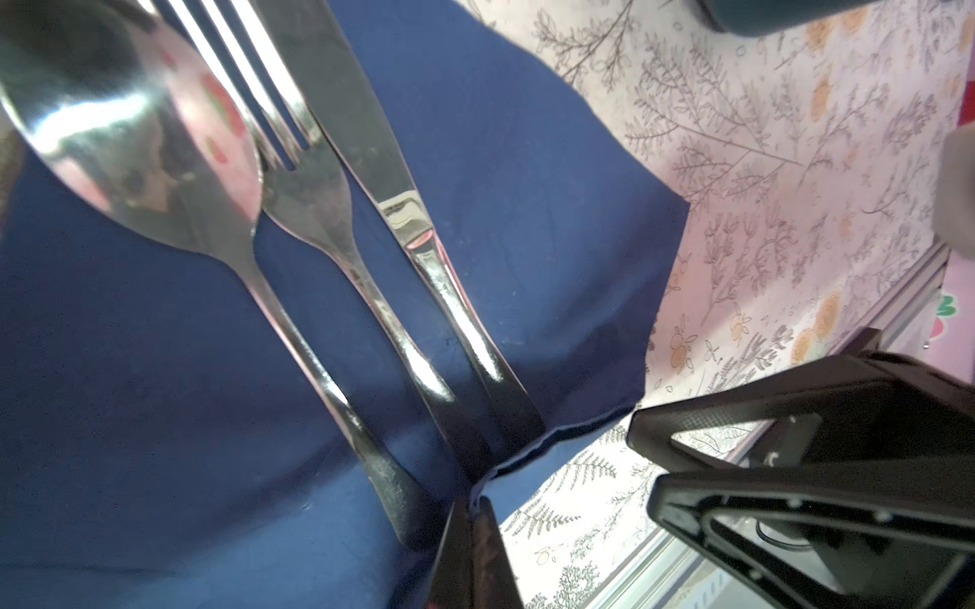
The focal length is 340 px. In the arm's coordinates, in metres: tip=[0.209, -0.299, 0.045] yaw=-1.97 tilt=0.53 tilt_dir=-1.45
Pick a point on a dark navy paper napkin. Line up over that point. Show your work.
Dark navy paper napkin: pixel (188, 491)
Going straight down, the gripper lands at: (426, 449)
Gap right in the picture ≈ -0.068 m
Gap up in the picture ≈ 0.008 m, after correcting for the viewing angle (in raw pixels, the point is below the landing spot)
Picture right, in the arm's axes = (cos(yaw), sin(yaw)) = (cos(-1.97), sin(-1.97)) = (-0.389, -0.921)
Picture up, in the arm's axes = (-sin(yaw), cos(yaw)) = (0.921, -0.389)
Move = gap right × picture right + gap up × picture up = -0.068 × (-0.389, -0.921) + 0.008 × (0.921, -0.389) = (0.034, 0.060) m
Goal = tip + move = (0.209, -0.299) + (0.034, 0.060) = (0.243, -0.239) m
Distance to move = √(0.034² + 0.060²) = 0.069 m
Already lined up (within 0.02 m)? 0.069 ≥ 0.02, so no
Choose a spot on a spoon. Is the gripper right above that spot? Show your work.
Spoon: pixel (117, 104)
Going straight down, the gripper lands at: (426, 449)
Gap right in the picture ≈ -0.063 m
Gap up in the picture ≈ 0.094 m
Picture right, in the arm's axes = (cos(yaw), sin(yaw)) = (cos(-1.97), sin(-1.97)) = (-0.389, -0.921)
Picture up, in the arm's axes = (-sin(yaw), cos(yaw)) = (0.921, -0.389)
Move = gap right × picture right + gap up × picture up = -0.063 × (-0.389, -0.921) + 0.094 × (0.921, -0.389) = (0.111, 0.021) m
Goal = tip + move = (0.209, -0.299) + (0.111, 0.021) = (0.320, -0.278) m
Distance to move = √(0.111² + 0.021²) = 0.113 m
Lined up (within 0.02 m)? 0.113 ≥ 0.02, so no
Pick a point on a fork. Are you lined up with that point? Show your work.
Fork: pixel (306, 199)
Going straight down, the gripper lands at: (426, 449)
Gap right in the picture ≈ -0.033 m
Gap up in the picture ≈ 0.080 m
Picture right, in the arm's axes = (cos(yaw), sin(yaw)) = (cos(-1.97), sin(-1.97)) = (-0.389, -0.921)
Picture up, in the arm's axes = (-sin(yaw), cos(yaw)) = (0.921, -0.389)
Move = gap right × picture right + gap up × picture up = -0.033 × (-0.389, -0.921) + 0.080 × (0.921, -0.389) = (0.087, -0.001) m
Goal = tip + move = (0.209, -0.299) + (0.087, -0.001) = (0.296, -0.300) m
Distance to move = √(0.087² + (-0.001)²) = 0.087 m
Lined up (within 0.02 m)? 0.087 ≥ 0.02, so no
